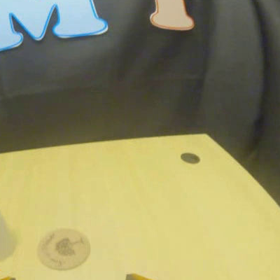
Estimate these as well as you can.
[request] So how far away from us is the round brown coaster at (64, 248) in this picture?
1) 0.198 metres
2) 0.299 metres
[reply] 2
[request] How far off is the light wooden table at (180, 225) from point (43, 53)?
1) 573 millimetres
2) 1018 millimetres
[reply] 1
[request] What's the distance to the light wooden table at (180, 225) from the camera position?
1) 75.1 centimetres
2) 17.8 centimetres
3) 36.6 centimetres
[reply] 3
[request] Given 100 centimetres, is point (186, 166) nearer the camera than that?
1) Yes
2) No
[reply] 1
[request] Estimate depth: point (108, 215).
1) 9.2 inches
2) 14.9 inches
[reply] 2
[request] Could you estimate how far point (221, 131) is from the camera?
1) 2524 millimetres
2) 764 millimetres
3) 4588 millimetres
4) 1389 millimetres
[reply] 2
